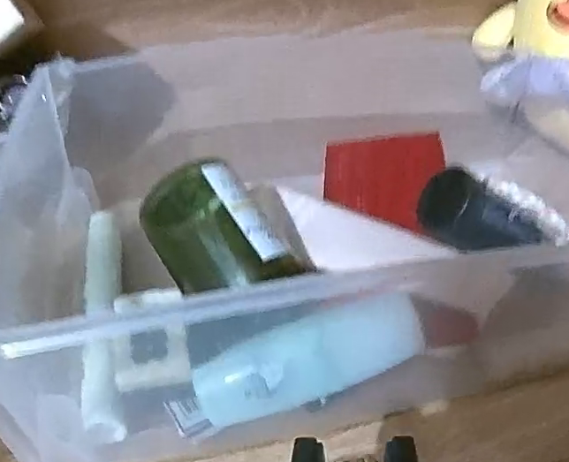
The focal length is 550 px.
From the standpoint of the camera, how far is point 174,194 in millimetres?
186

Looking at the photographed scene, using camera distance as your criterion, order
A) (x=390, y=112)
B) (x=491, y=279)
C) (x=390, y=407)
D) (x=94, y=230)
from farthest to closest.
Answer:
(x=390, y=112) → (x=94, y=230) → (x=390, y=407) → (x=491, y=279)

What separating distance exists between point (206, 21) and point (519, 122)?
203 millimetres

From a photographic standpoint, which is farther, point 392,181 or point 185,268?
point 392,181

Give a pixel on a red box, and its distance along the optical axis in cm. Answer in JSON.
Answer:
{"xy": [384, 172], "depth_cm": 23.9}

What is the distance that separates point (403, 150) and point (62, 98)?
161 mm

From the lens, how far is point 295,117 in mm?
272

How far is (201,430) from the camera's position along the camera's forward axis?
158 mm

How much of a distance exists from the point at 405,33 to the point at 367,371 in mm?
293

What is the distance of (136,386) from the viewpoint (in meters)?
0.13

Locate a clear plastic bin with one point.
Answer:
(322,287)

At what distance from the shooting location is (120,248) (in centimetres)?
22.7

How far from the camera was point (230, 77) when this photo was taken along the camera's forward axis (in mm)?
249

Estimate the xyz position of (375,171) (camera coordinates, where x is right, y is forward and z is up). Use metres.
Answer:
(0.040, 0.241, 0.027)

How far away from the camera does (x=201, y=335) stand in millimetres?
124

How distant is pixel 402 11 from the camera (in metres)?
0.36

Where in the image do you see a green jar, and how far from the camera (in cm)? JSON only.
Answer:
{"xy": [216, 225], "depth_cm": 18.0}

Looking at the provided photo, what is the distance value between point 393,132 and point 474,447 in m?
0.18

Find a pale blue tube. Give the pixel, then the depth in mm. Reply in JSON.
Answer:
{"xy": [305, 358], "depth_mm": 142}

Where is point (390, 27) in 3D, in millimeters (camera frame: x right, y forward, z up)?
(72, 367, 148)

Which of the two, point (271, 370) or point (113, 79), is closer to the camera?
point (271, 370)
